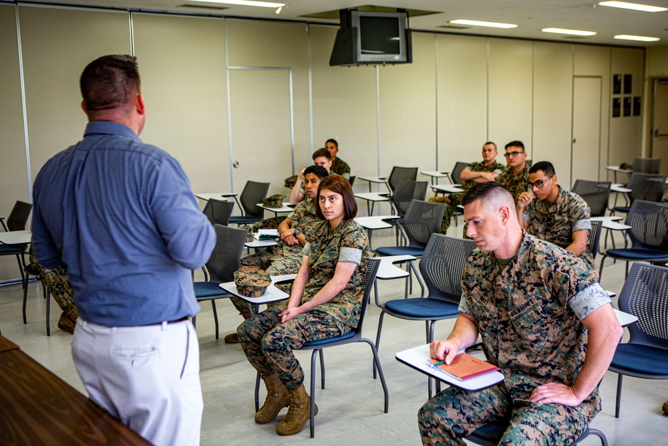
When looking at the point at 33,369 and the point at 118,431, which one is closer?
the point at 118,431

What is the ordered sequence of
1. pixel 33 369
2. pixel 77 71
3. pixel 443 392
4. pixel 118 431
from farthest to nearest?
pixel 77 71
pixel 443 392
pixel 33 369
pixel 118 431

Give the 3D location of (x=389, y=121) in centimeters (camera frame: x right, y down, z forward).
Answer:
(92, -168, 1047)

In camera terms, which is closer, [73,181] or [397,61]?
[73,181]

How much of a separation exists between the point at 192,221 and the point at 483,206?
1142mm

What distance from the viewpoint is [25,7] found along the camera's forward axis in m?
7.14

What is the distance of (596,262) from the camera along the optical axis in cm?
730

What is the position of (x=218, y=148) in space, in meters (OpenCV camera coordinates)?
(-1.60, -1.03, 8.77)

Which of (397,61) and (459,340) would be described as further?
(397,61)

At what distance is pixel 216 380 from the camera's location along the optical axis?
4016 millimetres

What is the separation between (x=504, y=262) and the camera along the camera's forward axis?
2332mm

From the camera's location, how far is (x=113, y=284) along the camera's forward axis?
168 cm

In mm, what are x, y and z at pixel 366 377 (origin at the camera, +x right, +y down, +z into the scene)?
(205, 975, 4004)

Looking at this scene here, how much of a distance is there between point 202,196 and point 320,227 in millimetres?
4282

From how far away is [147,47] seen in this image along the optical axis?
26.4 ft

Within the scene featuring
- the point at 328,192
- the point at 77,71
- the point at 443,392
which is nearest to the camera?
the point at 443,392

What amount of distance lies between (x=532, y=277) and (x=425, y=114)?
29.3 feet

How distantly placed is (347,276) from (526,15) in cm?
756

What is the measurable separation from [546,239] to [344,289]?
84.0 inches

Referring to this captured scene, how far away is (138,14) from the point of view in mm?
7941

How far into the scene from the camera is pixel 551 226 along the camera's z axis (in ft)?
15.9

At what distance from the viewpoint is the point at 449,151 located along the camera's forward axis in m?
11.3

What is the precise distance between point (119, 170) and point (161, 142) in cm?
686
